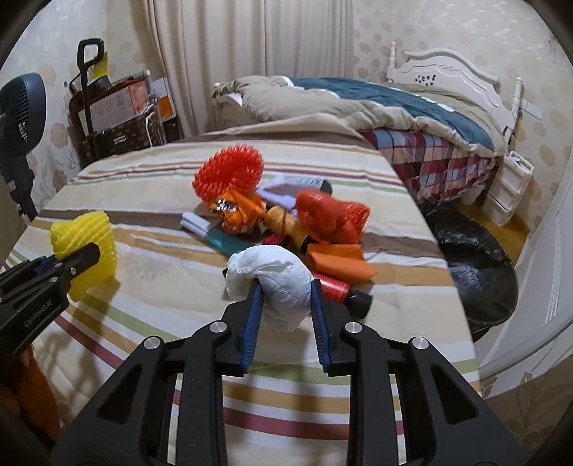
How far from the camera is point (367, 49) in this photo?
1849 millimetres

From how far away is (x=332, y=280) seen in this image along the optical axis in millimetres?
157

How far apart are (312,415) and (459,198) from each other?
1.909 m

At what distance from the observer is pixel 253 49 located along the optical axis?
147.4cm

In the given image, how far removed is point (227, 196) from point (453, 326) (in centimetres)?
24.9

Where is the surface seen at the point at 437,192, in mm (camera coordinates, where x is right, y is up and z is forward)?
(710, 183, 863)

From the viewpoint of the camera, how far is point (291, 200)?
232 millimetres

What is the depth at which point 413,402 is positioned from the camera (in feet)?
0.145

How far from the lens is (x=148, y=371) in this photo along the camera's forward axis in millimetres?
47

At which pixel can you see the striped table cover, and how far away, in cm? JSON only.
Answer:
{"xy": [150, 272], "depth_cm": 18.4}

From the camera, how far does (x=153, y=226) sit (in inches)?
9.24

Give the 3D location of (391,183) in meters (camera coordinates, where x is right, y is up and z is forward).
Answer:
(0.157, 0.072, 0.301)

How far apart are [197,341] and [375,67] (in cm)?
298.8

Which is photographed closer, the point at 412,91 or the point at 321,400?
the point at 321,400

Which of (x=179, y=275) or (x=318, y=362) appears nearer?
(x=318, y=362)

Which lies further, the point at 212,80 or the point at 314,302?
the point at 212,80

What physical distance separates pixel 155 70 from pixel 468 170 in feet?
7.907

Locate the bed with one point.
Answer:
[412, 104]

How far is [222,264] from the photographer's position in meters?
0.196
